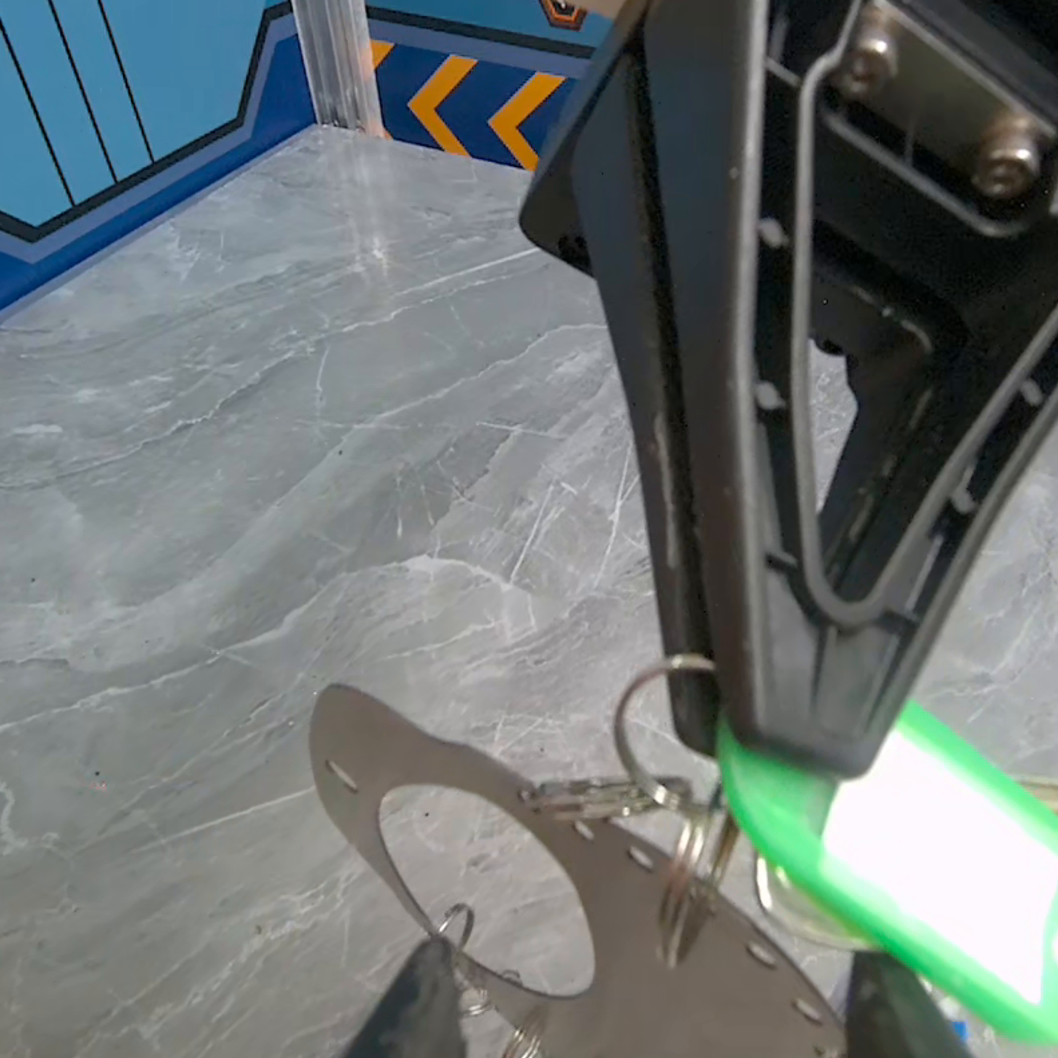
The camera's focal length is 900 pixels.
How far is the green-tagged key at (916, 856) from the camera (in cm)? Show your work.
Real span ≈ 2.3 cm
Edges: (860, 934), (987, 760)
Span in the image = √((987 - 860)² + (934 - 760)²) = 215 px
Distance from the camera = focal length · real span / span in the image = 900 · 2.3 / 215 = 9.6 cm
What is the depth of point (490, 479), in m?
0.47
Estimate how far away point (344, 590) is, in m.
0.41
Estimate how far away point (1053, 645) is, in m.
0.41
